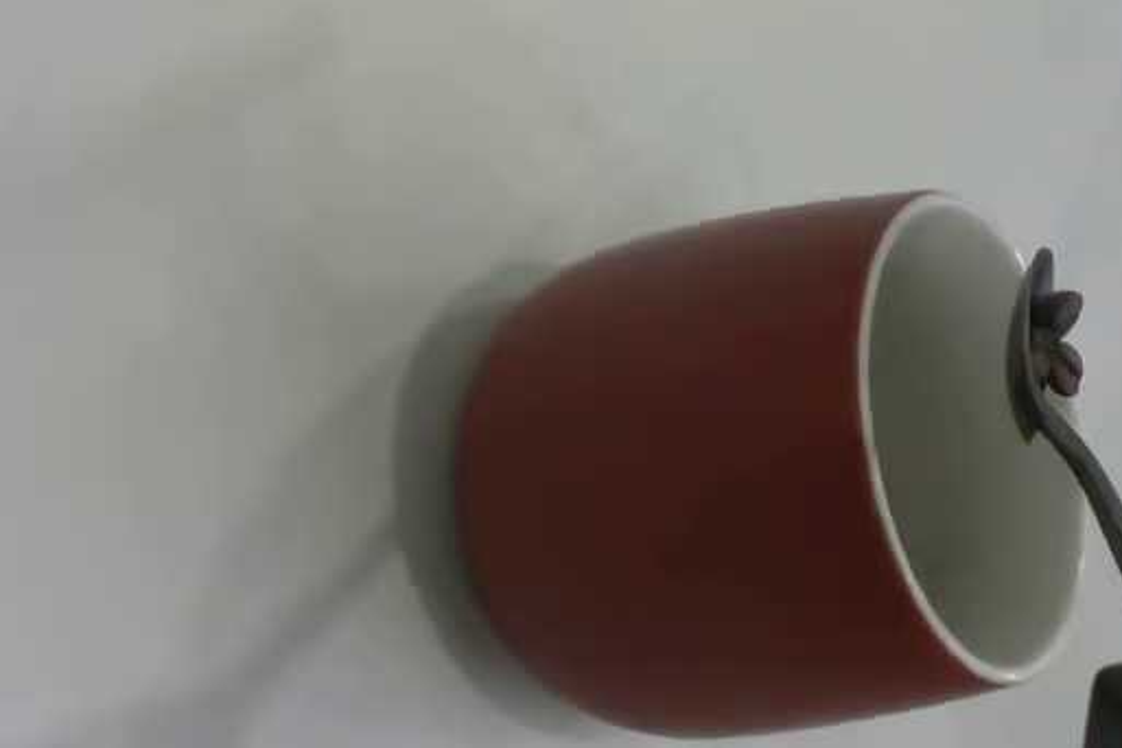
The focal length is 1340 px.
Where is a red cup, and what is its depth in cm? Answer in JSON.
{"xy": [760, 506], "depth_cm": 18.6}
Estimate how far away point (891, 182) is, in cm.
38.6
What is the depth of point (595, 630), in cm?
21.1
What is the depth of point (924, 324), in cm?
24.2
